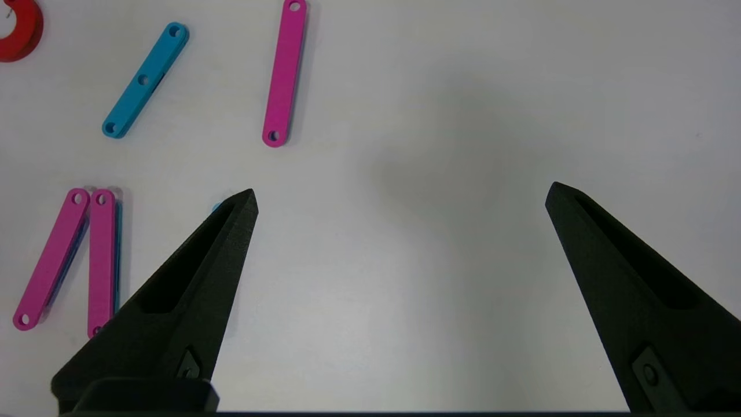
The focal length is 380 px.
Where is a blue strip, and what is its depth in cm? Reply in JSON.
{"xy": [173, 39], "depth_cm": 32.6}
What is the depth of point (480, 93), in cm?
31.6
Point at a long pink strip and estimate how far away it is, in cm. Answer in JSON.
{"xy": [101, 294], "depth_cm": 31.7}
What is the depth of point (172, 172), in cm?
33.0
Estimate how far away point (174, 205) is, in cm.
32.8
